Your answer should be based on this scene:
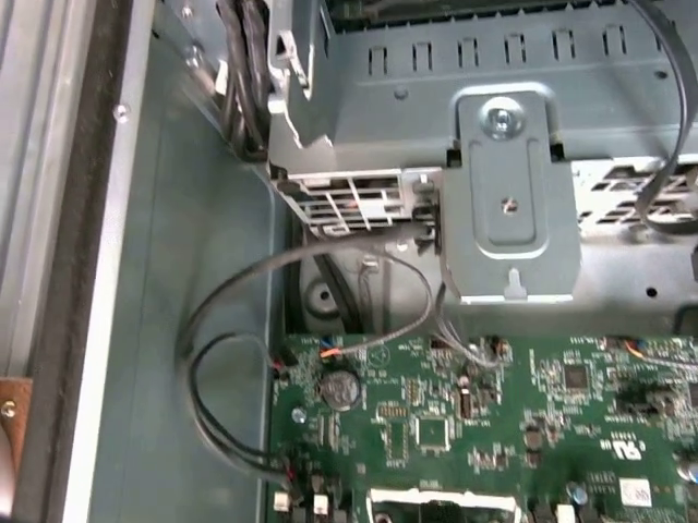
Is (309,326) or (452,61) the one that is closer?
(452,61)

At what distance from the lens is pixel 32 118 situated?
0.318m

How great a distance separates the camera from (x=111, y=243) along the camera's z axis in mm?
112

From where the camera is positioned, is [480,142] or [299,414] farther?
[299,414]

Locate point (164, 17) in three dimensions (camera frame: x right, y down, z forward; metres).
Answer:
(-0.064, -0.087, 0.148)

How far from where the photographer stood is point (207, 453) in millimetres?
172

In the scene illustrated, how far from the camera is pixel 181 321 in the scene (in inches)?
6.13

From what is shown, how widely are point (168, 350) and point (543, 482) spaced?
0.190 meters

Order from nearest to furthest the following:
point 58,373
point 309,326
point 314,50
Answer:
point 58,373 → point 314,50 → point 309,326

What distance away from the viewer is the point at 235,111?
0.182 metres

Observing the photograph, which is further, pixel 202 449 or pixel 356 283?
pixel 356 283

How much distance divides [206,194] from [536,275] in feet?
0.437

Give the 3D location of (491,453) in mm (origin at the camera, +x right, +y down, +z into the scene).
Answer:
(73, 96, 220)

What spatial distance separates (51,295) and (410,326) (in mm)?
154

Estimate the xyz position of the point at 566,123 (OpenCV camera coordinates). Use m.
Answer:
(0.085, -0.056, 0.168)

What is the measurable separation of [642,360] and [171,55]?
10.06 inches

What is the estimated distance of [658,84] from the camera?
162 millimetres

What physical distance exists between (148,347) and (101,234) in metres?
0.041

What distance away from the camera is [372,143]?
17.9 centimetres

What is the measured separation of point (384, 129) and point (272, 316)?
0.122m

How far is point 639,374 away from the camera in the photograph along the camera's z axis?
217 millimetres

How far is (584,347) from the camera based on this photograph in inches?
8.81

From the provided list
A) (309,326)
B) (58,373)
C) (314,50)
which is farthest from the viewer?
(309,326)
